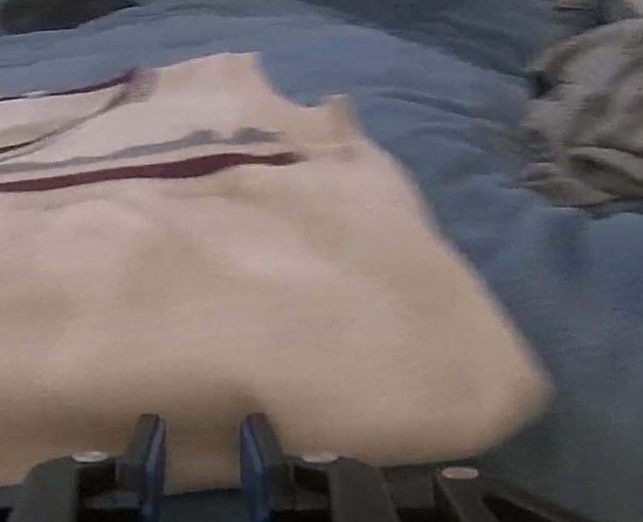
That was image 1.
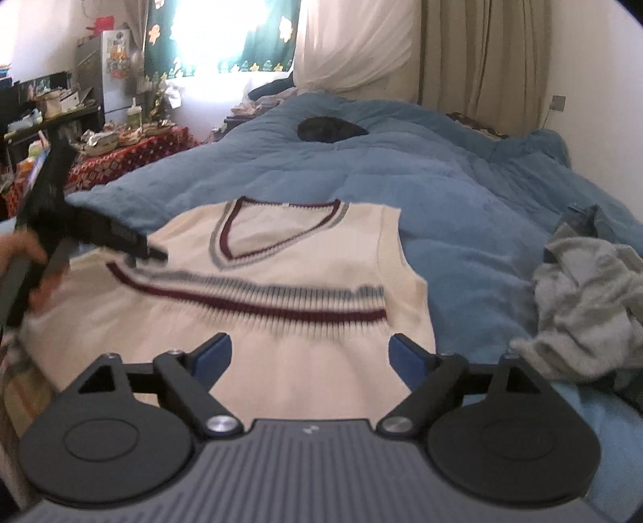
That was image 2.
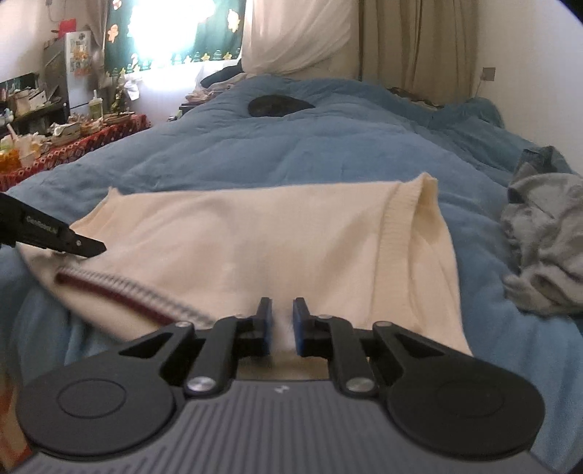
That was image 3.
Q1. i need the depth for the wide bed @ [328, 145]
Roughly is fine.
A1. I'd say 18 inches.

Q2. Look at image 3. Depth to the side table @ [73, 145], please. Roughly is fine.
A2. Depth: 38 inches.

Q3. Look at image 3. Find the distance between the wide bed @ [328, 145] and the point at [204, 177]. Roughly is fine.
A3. roughly 9 inches

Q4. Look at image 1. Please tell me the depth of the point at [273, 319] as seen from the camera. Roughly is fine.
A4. Depth: 8 inches.

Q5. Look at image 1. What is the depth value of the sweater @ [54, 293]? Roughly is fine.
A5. Looks like 8 inches.

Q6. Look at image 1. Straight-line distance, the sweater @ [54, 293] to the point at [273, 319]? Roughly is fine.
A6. They're about 3 inches apart.

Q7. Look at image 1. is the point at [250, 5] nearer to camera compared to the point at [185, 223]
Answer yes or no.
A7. No.

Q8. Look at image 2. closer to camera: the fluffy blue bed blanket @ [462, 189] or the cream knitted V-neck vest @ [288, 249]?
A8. The cream knitted V-neck vest is the nearer one.

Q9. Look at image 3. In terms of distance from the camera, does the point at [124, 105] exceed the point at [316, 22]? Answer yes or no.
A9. Yes.

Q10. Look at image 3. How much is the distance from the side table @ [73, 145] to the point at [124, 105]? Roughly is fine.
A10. Looks like 62 inches.

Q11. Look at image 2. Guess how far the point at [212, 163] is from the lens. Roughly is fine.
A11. 28 inches from the camera.

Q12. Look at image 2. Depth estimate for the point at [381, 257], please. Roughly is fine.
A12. Its depth is about 12 inches.

